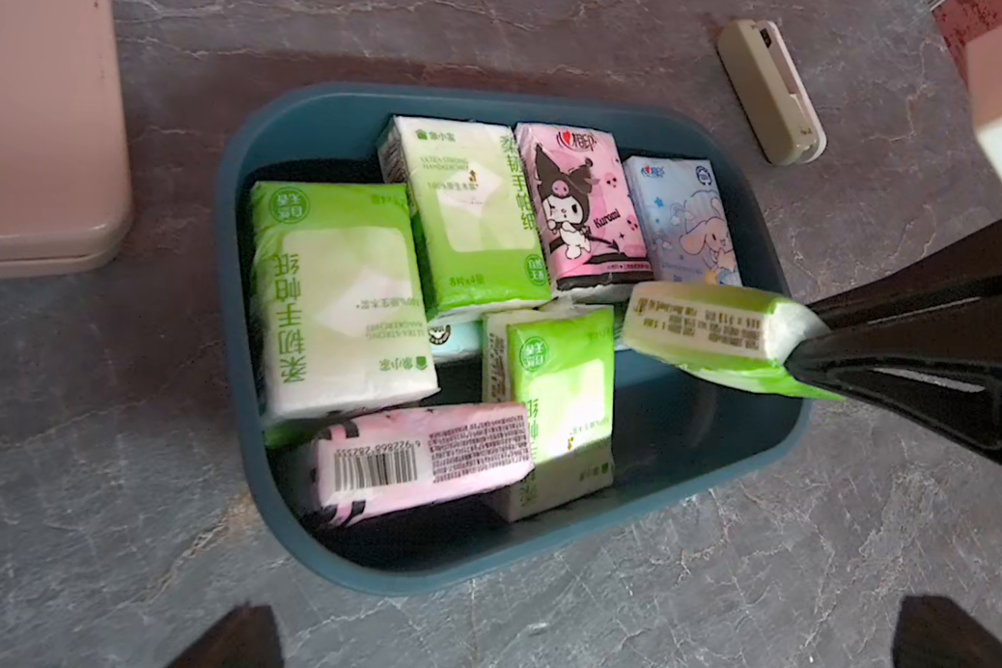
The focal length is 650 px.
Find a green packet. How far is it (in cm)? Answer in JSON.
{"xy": [722, 331], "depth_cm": 21.9}
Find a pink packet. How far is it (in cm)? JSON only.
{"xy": [580, 203], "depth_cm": 28.0}
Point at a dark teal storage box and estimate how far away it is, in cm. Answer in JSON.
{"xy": [696, 431], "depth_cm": 32.9}
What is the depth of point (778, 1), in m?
0.557
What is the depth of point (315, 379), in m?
0.200
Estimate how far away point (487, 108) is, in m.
0.271
